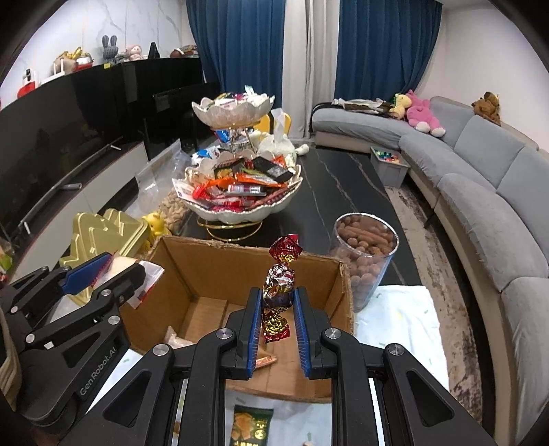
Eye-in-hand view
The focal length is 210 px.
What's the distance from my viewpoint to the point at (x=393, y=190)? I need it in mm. 1394 mm
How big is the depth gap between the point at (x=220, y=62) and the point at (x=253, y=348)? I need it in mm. 1648 mm
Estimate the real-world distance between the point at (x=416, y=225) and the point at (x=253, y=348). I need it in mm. 1353 mm
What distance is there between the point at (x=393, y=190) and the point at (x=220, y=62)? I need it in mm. 2234 mm
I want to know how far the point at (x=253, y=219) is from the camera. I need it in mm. 386 mm
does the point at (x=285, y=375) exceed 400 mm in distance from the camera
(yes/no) No
